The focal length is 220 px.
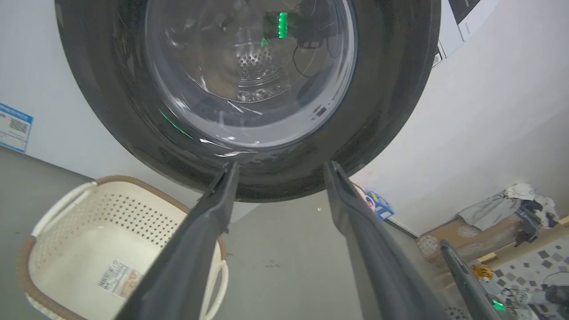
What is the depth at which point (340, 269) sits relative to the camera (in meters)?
1.030

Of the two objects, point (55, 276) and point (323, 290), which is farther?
point (323, 290)

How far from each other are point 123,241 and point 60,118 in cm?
28.3

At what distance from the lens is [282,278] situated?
758 mm

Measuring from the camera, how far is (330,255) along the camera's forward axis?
41.30 inches

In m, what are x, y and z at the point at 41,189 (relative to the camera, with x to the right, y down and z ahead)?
(-0.502, 0.071, 0.423)

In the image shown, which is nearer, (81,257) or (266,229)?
(81,257)

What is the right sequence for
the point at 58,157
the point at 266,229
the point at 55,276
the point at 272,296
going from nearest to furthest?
the point at 55,276 → the point at 58,157 → the point at 272,296 → the point at 266,229

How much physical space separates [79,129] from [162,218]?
0.785 ft

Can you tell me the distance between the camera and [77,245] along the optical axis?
1.355 ft

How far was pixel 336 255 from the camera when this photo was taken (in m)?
1.084

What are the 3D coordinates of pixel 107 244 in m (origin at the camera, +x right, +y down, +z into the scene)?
(-0.379, 0.191, 0.452)

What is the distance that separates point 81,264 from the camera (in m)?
0.400

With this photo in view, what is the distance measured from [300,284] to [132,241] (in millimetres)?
585

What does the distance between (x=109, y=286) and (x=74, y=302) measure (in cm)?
5.8

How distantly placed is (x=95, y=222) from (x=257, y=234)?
48.9cm

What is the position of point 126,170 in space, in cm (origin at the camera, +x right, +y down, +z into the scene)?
(-35.4, 3.5, 48.1)

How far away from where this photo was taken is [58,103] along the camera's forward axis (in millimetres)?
356

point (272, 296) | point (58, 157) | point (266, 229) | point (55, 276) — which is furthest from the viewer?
point (266, 229)

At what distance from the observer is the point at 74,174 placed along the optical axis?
48.1 centimetres

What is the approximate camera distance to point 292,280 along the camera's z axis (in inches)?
30.70

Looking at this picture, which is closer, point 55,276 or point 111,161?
point 55,276

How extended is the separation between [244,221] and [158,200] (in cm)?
38.5
